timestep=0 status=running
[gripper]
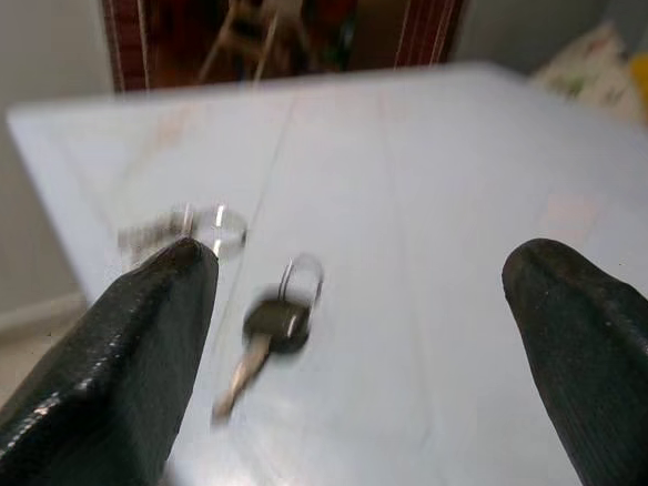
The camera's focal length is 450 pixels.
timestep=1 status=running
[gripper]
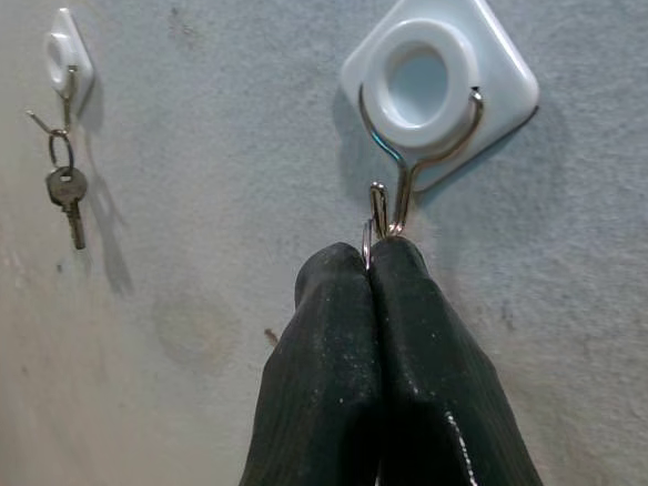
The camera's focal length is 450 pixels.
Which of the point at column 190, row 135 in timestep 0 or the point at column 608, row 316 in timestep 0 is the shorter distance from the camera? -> point at column 608, row 316 in timestep 0
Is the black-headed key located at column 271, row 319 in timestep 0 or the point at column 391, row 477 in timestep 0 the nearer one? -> point at column 391, row 477 in timestep 0
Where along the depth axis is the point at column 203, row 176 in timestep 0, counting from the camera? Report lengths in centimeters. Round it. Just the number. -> 38
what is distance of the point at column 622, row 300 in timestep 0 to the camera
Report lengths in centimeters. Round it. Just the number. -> 7
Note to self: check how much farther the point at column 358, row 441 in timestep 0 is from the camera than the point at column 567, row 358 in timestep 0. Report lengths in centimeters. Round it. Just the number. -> 13
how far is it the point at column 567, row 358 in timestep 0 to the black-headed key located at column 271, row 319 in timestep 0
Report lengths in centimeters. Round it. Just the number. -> 18
